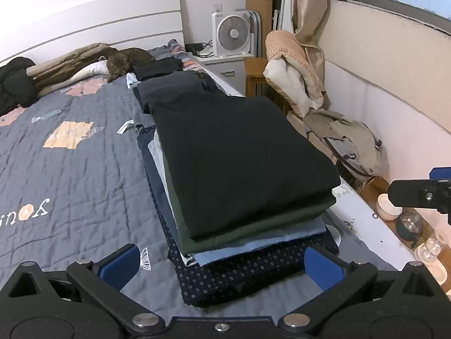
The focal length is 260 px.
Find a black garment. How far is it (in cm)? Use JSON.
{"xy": [239, 163], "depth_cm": 39.8}
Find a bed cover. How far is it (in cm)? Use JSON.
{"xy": [59, 205], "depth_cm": 59.7}
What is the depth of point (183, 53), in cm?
147.4
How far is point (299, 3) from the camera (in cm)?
111.1
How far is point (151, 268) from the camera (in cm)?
46.7
